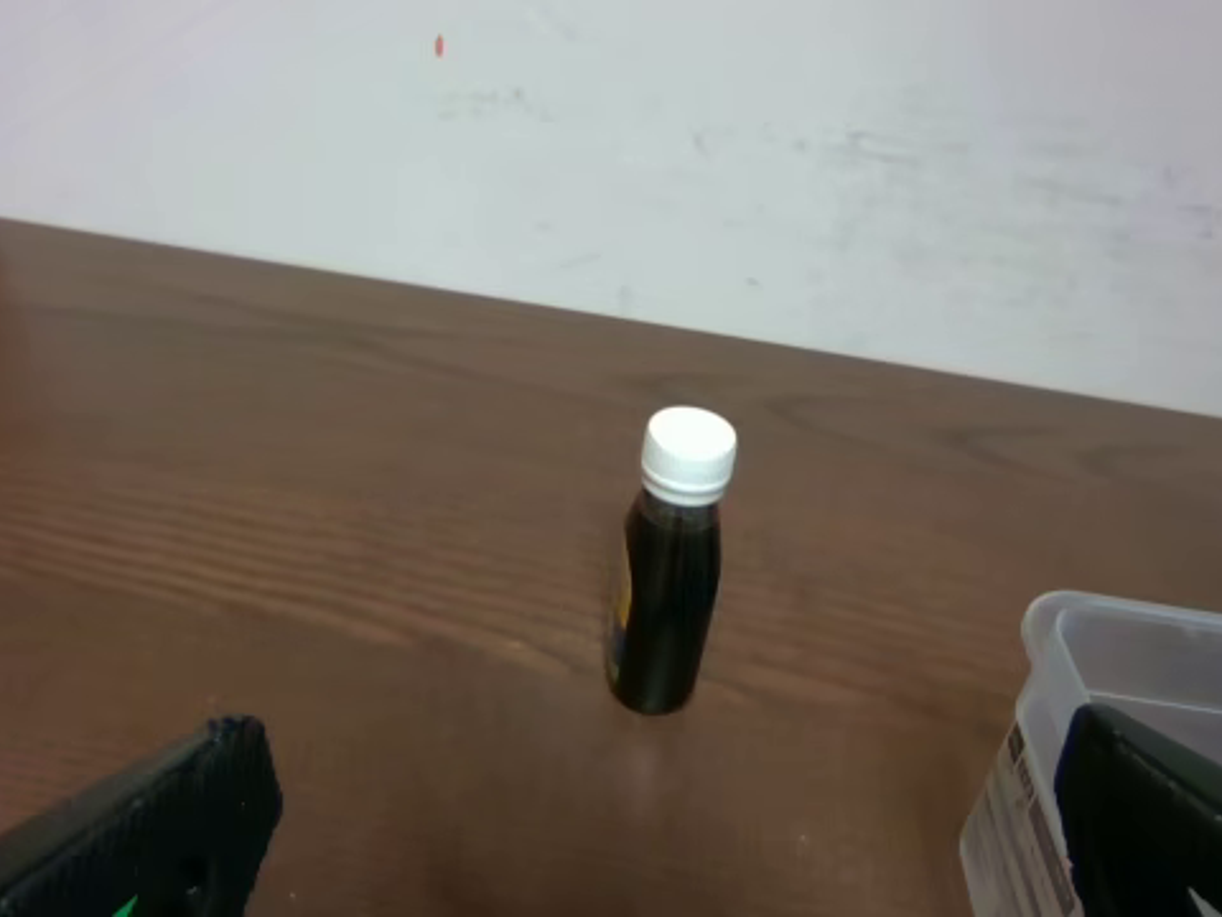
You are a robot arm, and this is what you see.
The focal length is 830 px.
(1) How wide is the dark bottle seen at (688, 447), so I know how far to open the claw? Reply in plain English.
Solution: The real width of the dark bottle seen at (688, 447) is roughly 3.2 cm.
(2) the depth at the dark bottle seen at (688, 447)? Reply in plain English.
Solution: The dark bottle seen at (688, 447) appears at a camera distance of 26.0 cm.
